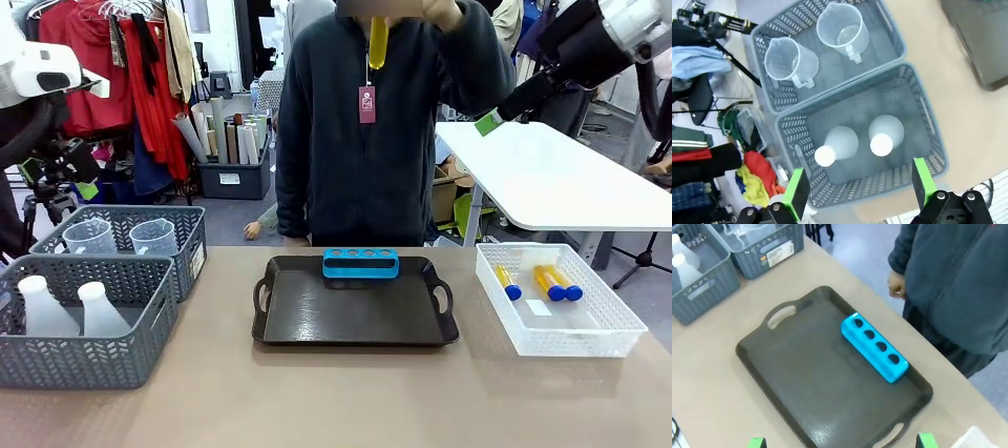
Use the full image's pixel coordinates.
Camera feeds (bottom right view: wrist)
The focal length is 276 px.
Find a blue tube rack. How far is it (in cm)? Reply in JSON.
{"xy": [873, 348], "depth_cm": 57.7}
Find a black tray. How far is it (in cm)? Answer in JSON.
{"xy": [822, 404], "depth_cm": 58.9}
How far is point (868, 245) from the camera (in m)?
1.989
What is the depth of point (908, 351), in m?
0.638
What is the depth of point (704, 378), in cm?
62.3
